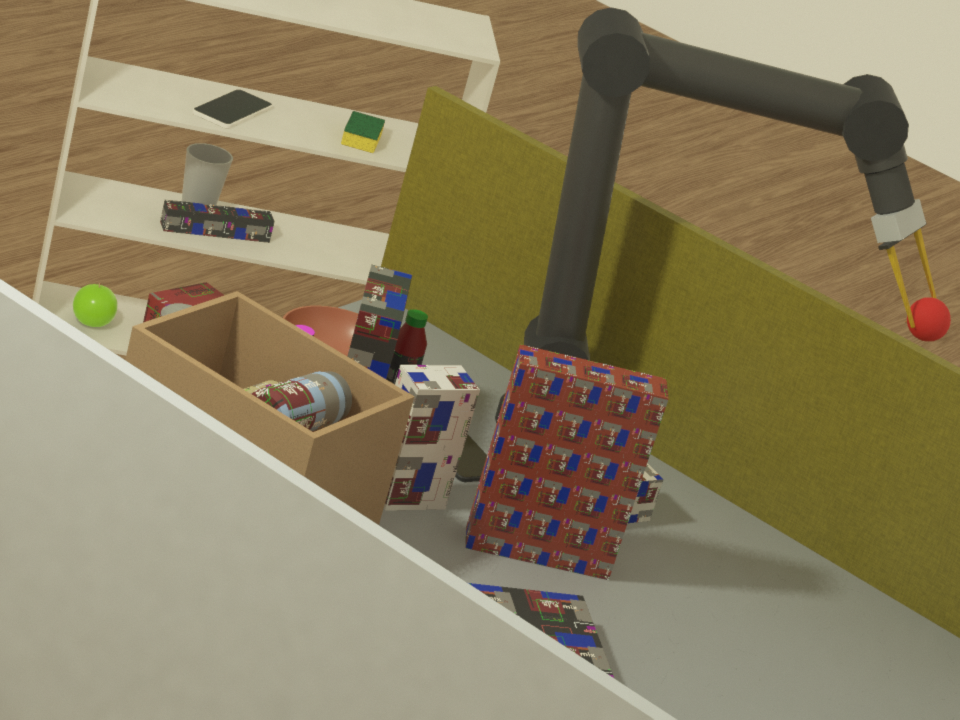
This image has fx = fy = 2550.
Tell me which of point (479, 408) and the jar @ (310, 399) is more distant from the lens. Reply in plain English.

It would be point (479, 408).

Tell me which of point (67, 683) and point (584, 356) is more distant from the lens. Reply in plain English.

It would be point (584, 356).

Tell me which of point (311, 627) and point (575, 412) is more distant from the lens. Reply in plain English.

It would be point (575, 412).

